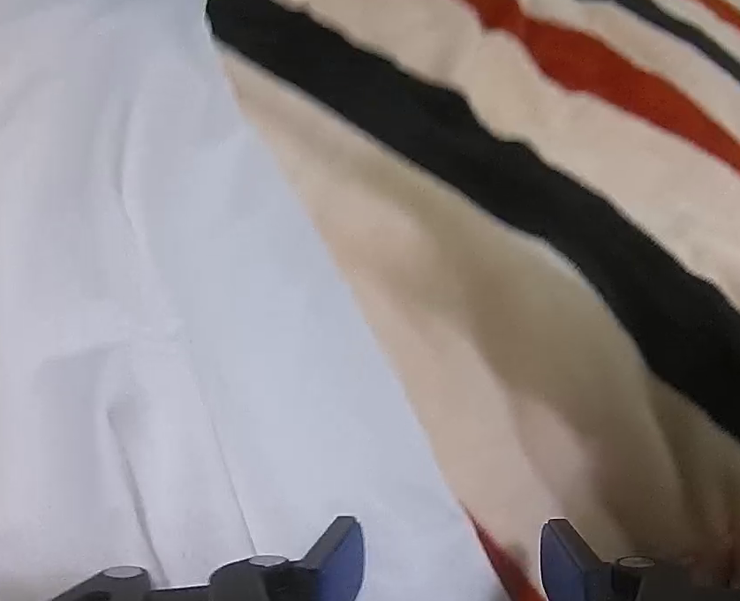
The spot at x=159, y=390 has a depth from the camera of 17.8 centimetres.
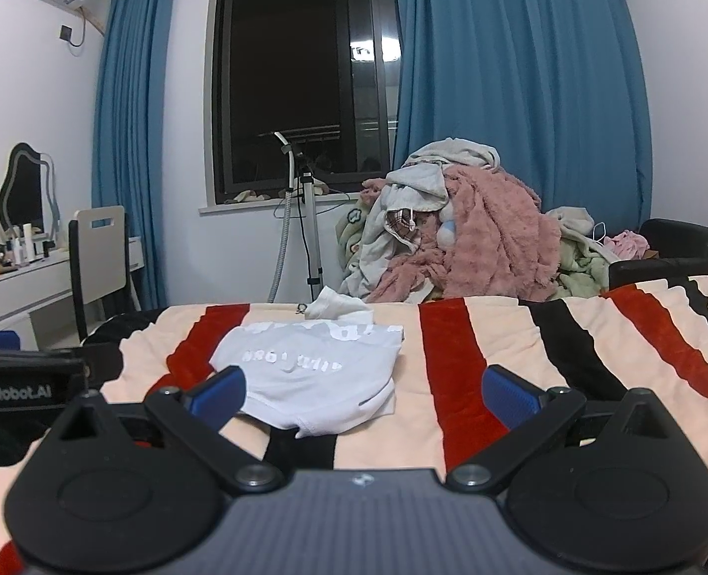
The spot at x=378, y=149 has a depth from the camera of 180.6 centimetres.
